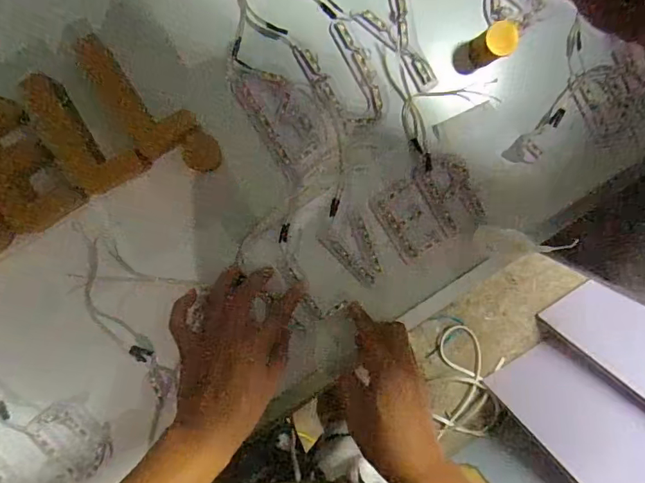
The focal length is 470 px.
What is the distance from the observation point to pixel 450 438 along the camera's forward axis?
1.33 meters

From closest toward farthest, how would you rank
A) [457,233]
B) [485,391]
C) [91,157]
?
1. [91,157]
2. [457,233]
3. [485,391]

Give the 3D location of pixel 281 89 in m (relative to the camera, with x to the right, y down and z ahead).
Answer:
(-0.041, -0.150, 0.460)

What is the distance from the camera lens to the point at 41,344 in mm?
459

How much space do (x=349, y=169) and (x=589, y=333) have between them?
1.11 meters

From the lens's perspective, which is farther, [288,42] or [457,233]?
[457,233]

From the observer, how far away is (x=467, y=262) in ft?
1.67

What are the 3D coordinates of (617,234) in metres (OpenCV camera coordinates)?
(0.378, -0.009, 0.596)

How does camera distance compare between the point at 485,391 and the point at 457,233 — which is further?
the point at 485,391

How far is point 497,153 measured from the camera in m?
0.51

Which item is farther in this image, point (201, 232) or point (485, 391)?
point (485, 391)

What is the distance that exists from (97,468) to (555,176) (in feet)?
1.88

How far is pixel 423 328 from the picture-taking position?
1309mm

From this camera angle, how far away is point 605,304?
123.0 centimetres

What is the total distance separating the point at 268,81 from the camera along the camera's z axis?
0.46 meters

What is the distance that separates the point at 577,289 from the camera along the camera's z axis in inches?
50.99

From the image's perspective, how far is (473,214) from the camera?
504 mm

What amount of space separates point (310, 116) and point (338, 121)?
0.03 meters

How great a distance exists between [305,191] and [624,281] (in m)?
0.43

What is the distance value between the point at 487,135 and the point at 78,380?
1.617 ft

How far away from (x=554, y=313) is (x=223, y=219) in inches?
47.57

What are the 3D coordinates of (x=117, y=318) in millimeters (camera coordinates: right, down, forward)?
(-205, 77, 466)

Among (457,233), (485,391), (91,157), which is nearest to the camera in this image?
(91,157)
